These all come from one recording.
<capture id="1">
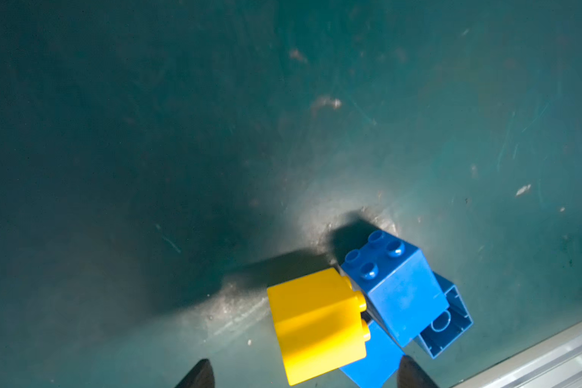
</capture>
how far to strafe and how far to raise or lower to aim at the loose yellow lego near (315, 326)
The in-plane displacement between the gripper axis and the loose yellow lego near (315, 326) amounts to 6 millimeters to the right and 0 millimeters up.

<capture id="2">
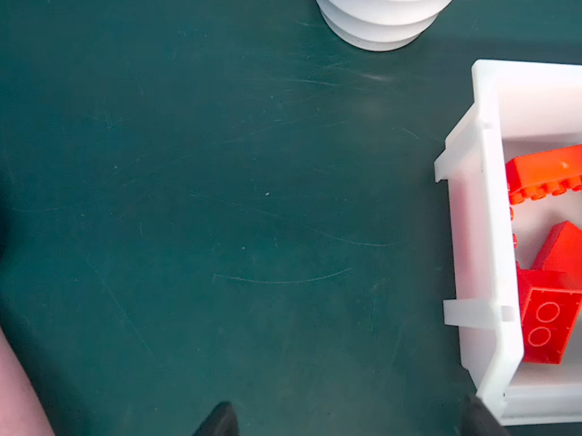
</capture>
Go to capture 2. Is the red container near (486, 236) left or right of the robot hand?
To center on the red container near (486, 236), the arm must translate right.

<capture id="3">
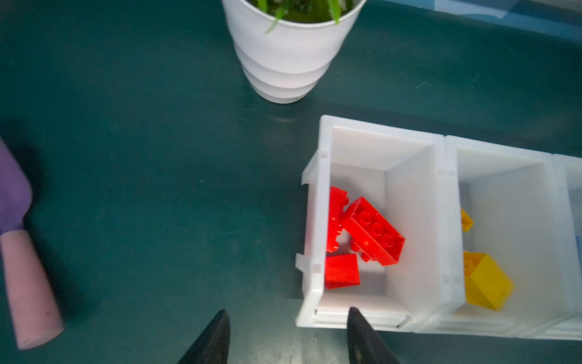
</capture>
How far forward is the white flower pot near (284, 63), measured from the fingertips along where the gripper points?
The fingertips would draw level with the white flower pot near (284, 63) after a forward move of 155 millimeters.

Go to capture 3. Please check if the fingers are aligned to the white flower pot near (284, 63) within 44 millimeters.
no

